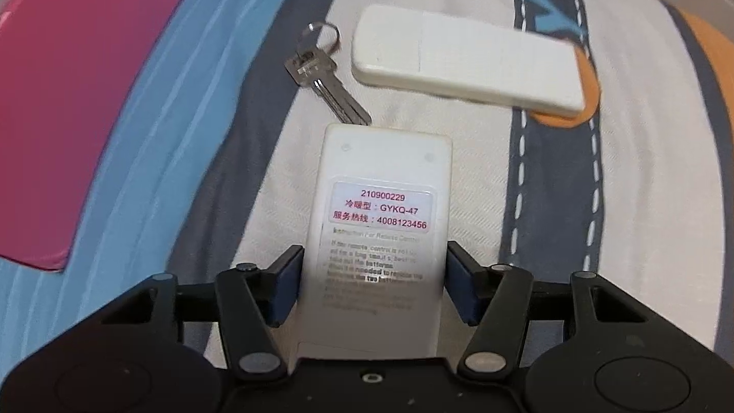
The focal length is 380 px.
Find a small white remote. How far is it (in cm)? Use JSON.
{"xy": [377, 230], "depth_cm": 12.8}
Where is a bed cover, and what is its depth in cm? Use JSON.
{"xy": [660, 191], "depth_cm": 18.7}
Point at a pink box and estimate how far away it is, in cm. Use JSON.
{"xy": [55, 56], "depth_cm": 13.3}
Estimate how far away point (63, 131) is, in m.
0.149
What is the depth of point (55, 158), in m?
0.146
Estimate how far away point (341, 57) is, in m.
0.213
